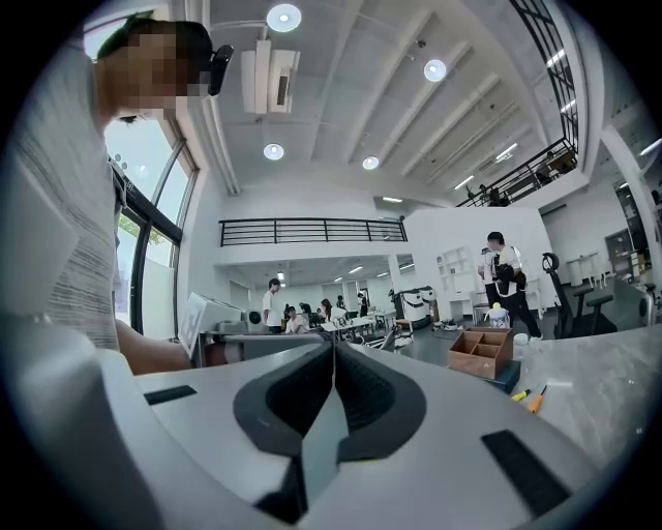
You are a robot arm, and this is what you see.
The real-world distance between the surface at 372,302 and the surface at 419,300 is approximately 2.04 m.
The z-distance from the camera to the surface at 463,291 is 3.30 m.
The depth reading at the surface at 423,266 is 4.52 m.
